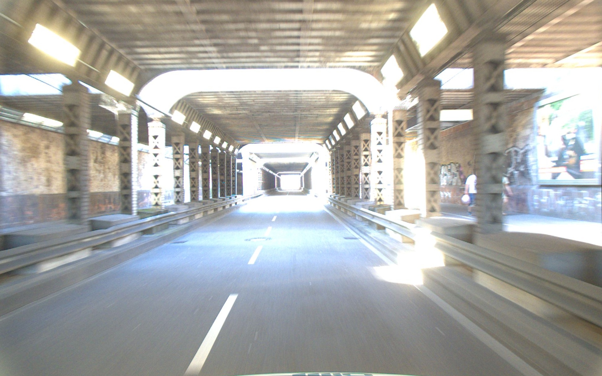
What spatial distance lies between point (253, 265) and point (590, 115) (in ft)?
38.2

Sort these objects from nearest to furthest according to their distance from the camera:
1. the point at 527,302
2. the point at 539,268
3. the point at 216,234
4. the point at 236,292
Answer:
the point at 539,268, the point at 527,302, the point at 236,292, the point at 216,234

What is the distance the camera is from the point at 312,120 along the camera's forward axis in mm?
27100

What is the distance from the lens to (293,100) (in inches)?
801

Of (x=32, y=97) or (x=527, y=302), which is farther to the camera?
(x=32, y=97)

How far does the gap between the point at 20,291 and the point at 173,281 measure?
2252mm

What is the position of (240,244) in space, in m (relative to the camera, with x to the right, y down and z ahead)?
(-1.76, 1.53, 13.53)

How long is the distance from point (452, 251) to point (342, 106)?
48.6 feet

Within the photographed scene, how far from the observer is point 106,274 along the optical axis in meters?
9.48

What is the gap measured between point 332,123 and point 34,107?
1516 centimetres

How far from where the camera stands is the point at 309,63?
1408 cm

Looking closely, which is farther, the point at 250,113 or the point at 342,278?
the point at 250,113

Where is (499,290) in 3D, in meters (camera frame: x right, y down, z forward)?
(2.45, 1.27, 6.42)

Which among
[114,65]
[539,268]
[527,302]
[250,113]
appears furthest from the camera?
[250,113]

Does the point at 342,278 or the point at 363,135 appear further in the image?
the point at 363,135

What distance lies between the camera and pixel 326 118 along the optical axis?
2616 cm

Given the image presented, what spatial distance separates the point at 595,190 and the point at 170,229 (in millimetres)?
13348

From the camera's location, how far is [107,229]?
38.6ft

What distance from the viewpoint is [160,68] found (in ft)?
46.1

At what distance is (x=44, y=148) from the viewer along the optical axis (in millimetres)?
22157

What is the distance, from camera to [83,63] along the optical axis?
11.0 metres

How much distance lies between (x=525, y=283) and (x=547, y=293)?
42cm

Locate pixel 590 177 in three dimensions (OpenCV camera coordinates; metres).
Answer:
(8.61, -0.23, 15.30)
